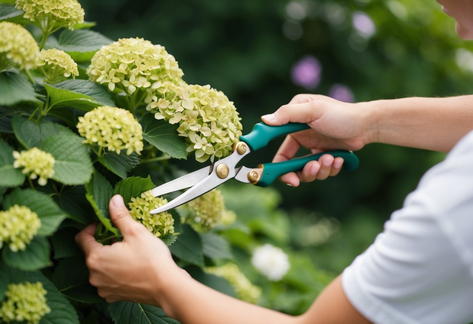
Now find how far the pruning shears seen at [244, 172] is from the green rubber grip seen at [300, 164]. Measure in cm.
8.5 centimeters
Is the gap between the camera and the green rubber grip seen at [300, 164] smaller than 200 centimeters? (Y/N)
Y
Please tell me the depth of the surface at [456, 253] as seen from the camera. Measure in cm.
49.8 centimeters
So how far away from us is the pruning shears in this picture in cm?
69.8 centimeters
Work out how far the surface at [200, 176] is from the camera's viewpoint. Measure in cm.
66.7 centimeters
